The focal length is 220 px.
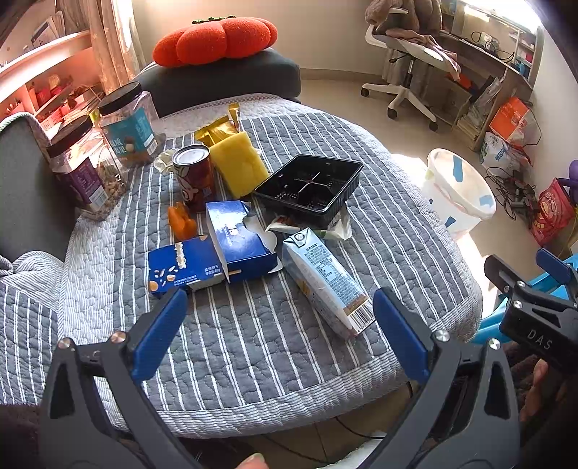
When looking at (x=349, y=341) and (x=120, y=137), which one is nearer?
(x=349, y=341)

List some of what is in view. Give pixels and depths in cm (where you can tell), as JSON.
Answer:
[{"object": "orange wrapper", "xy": [180, 220], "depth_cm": 26.0}, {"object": "red can", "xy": [193, 173], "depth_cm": 24.7}, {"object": "red pumpkin cushion", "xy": [216, 39]}, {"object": "black plastic tray", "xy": [310, 184], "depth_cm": 27.0}, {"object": "pale blue drink carton", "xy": [325, 281], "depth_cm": 18.7}, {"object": "yellow packet", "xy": [238, 162], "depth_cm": 28.0}]

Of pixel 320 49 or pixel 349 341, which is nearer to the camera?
pixel 349 341

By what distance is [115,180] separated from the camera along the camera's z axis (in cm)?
30.0

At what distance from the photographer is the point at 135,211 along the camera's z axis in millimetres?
290

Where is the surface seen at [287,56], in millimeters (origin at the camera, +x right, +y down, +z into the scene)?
(51, -1188, 1201)

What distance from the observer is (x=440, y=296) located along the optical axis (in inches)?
8.58

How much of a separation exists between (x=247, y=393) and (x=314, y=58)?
5.735 ft

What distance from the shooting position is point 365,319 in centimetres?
16.7

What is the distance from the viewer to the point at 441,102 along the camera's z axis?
1185mm

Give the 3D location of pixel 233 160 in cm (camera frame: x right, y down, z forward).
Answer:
(-6.1, -9.0, 27.8)

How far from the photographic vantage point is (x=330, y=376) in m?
0.178

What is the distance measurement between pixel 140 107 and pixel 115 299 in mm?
299

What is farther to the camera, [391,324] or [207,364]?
[207,364]

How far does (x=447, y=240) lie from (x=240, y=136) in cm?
33.7

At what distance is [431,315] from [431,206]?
0.599 feet

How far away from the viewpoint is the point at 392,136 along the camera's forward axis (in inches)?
35.81

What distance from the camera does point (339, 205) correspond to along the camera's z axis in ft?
0.805
